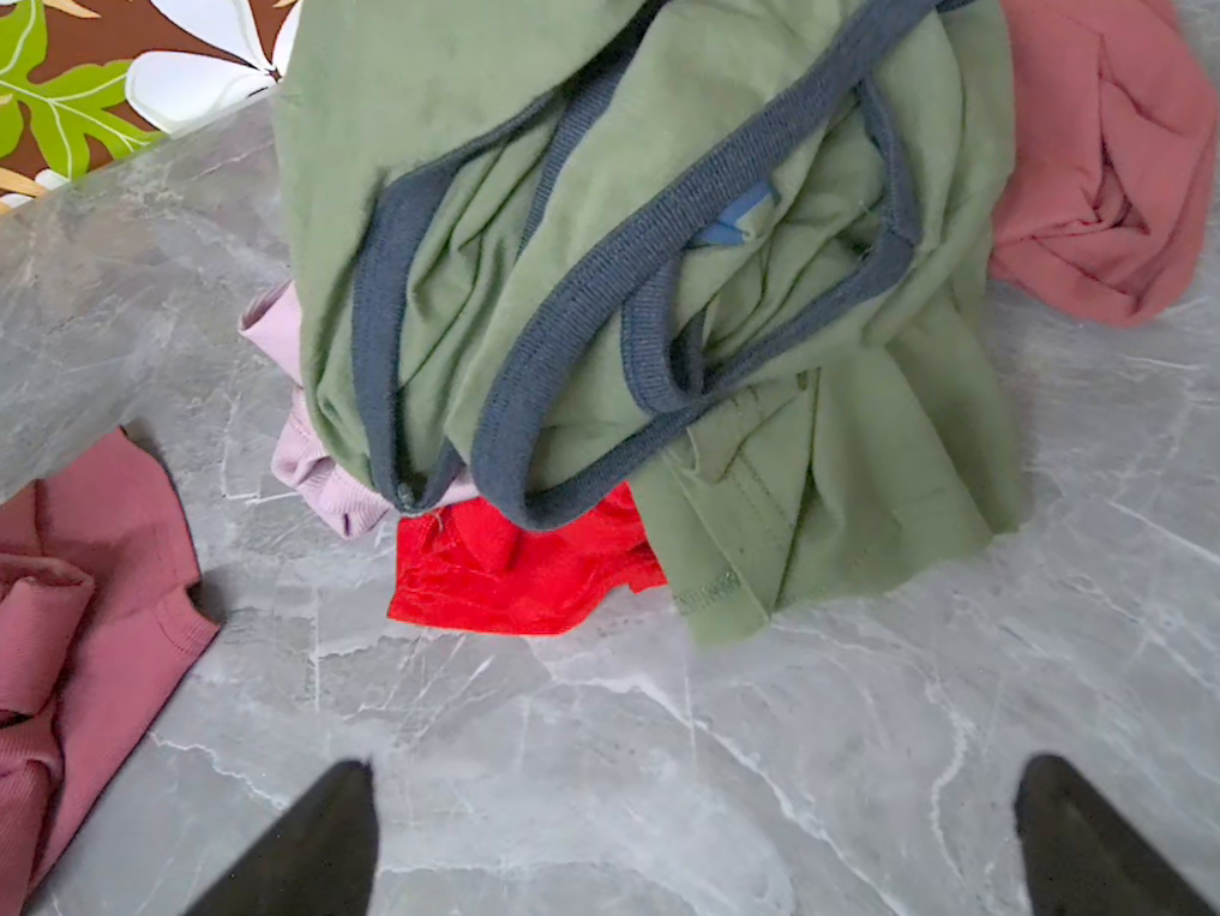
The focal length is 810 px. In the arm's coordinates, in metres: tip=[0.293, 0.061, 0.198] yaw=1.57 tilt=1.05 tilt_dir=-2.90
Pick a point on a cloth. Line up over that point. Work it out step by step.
Cloth: pixel (77, 612)
Going straight down, the gripper lands at: (921, 831)
Gap right in the image ≈ -0.380 m
Gap up in the image ≈ 0.091 m
Image right, in the arm's axes = (cos(yaw), sin(yaw)) = (cos(1.57), sin(1.57)) = (0.001, 1.000)
Image up, in the arm's axes = (-sin(yaw), cos(yaw)) = (-1.000, 0.001)
Move = gap right × image right + gap up × image up = -0.380 × (0.001, 1.000) + 0.091 × (-1.000, 0.001) = (-0.091, -0.380) m
New position = tip + move = (0.293, 0.061) + (-0.091, -0.380) = (0.202, -0.319) m
Distance to move = √((-0.091)² + (-0.380)²) = 0.391 m
Lined up before moving (within 0.02 m)? 0.391 ≥ 0.02, so no
